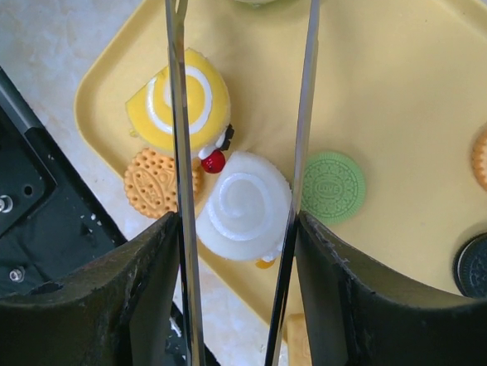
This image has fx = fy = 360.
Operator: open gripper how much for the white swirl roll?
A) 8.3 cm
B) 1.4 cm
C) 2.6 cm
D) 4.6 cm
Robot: D) 4.6 cm
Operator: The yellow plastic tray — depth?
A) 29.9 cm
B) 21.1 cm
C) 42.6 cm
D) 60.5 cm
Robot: B) 21.1 cm
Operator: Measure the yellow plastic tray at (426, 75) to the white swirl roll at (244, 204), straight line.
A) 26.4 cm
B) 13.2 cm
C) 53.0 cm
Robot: B) 13.2 cm
